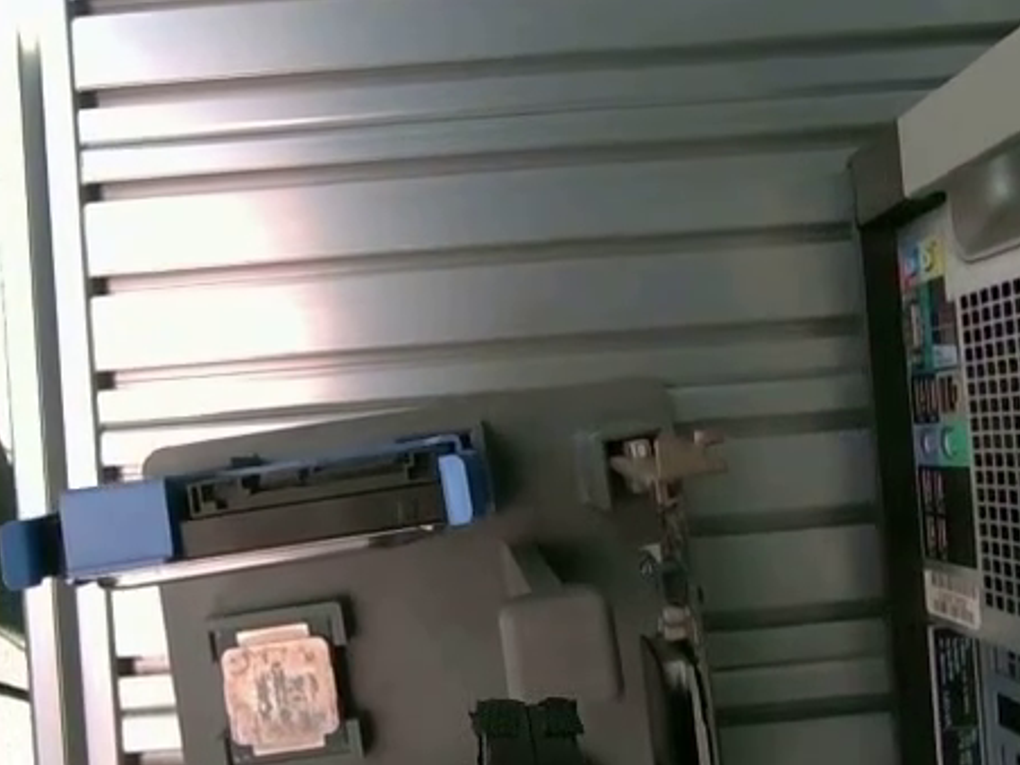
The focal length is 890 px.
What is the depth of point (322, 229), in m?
0.373
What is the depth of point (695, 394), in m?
0.372
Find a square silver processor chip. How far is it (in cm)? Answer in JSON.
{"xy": [279, 675], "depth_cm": 34.8}
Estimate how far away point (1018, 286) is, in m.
0.282
